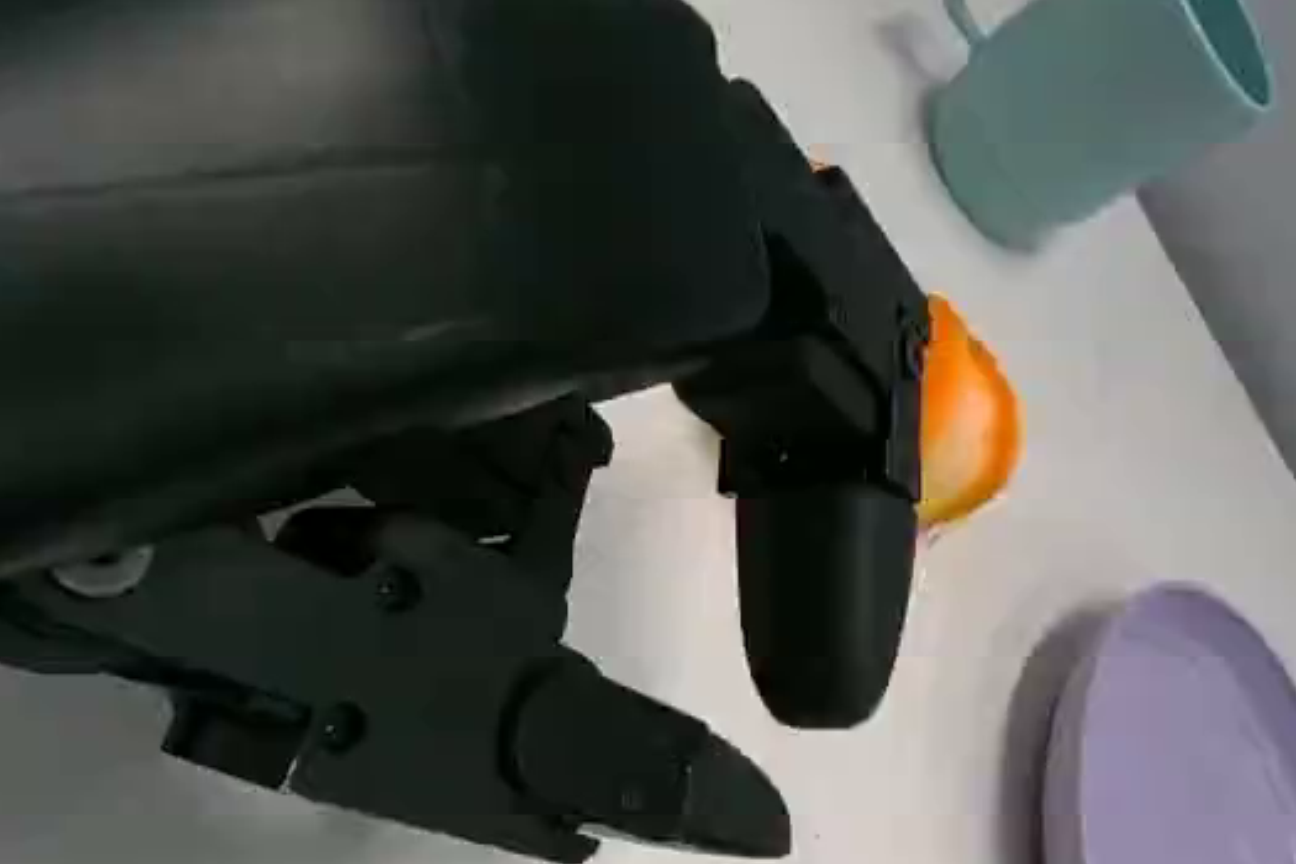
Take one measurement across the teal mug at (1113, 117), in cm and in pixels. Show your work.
Real size ≈ 11.3 cm
Edges: (924, 117), (1260, 117)
Apparent size = 1260 − 924 = 336 px
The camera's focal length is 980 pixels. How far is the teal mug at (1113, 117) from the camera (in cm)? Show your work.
Depth = focal length × real size / apparent size = 980 × 11.3 / 336 = 33.0 cm
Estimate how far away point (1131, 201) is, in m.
0.473
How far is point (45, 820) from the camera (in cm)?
13.0
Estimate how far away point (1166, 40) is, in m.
0.282
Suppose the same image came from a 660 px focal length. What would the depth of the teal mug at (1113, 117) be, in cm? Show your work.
Depth = focal length × real size / apparent size = 660 × 11.3 / 336 = 22.2 cm
